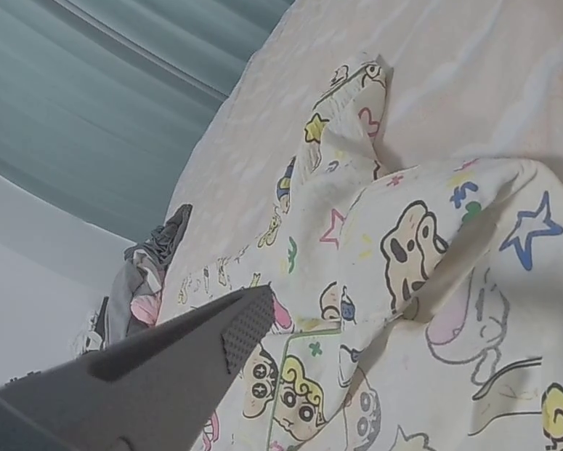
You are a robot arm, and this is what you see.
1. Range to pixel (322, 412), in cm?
It's roughly 21.1 centimetres from the lens.
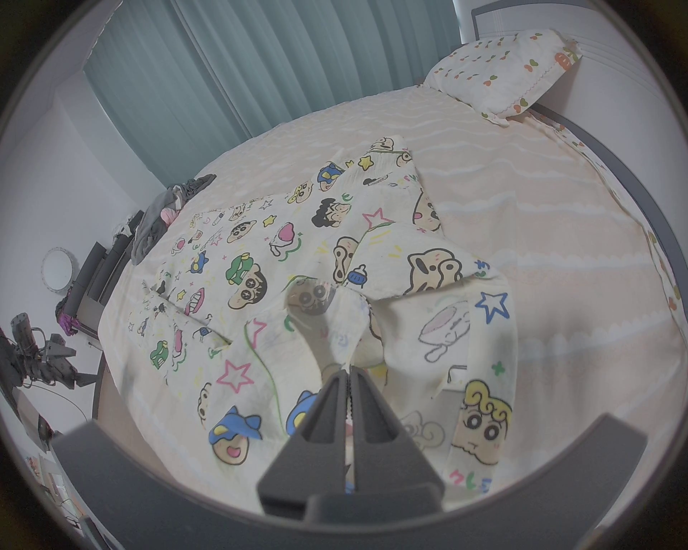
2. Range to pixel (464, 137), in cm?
It's roughly 24.8 centimetres from the lens.
